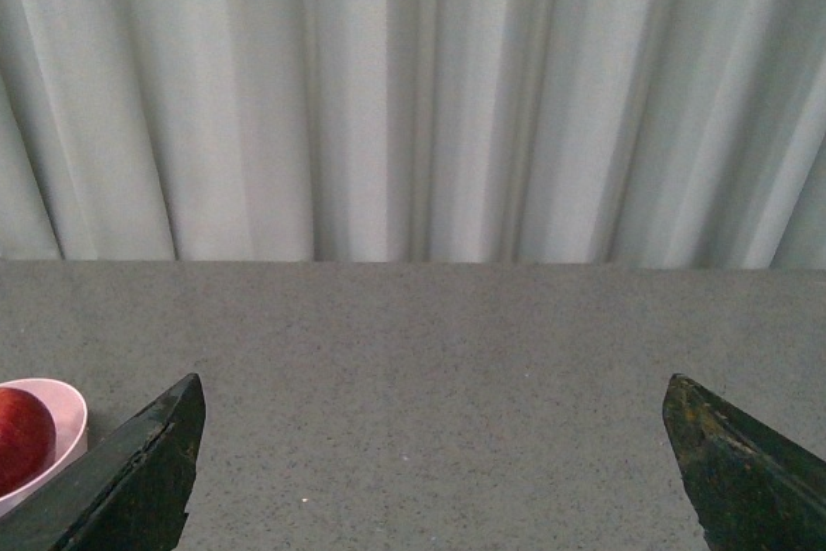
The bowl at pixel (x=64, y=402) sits 17 inches from the gripper's fingertips.
